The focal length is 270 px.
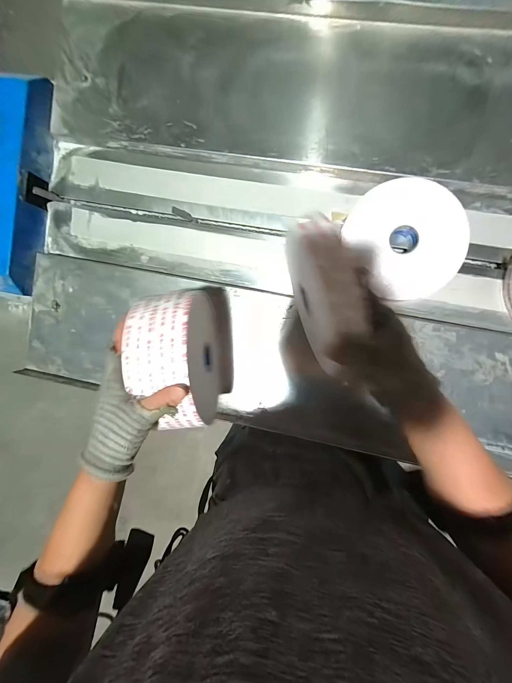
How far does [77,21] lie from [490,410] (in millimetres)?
891

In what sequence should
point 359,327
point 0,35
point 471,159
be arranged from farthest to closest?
point 0,35 → point 471,159 → point 359,327

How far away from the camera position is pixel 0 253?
1.463ft

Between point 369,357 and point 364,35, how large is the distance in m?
0.482

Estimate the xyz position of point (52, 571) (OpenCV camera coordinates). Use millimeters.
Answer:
(-190, 214, 255)

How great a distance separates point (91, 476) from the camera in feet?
0.889

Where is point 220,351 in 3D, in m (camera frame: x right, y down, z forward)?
(-0.058, 0.016, 0.448)

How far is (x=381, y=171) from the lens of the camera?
408mm

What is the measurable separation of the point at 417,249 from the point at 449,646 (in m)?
0.418

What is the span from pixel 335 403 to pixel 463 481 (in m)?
0.178

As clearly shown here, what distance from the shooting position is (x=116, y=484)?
0.285 meters

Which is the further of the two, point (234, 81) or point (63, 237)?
point (63, 237)

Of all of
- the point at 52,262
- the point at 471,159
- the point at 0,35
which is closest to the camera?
the point at 471,159

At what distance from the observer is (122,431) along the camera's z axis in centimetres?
26.9

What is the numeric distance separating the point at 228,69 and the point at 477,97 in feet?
1.195

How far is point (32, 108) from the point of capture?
1.459ft

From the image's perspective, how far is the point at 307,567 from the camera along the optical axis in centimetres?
19.6

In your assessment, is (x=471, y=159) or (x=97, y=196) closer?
(x=471, y=159)

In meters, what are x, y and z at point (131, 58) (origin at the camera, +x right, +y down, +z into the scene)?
(-0.202, -0.457, 0.442)

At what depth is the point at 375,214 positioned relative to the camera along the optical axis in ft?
1.372

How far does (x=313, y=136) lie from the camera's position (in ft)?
1.375

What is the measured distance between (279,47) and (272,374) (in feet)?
1.657
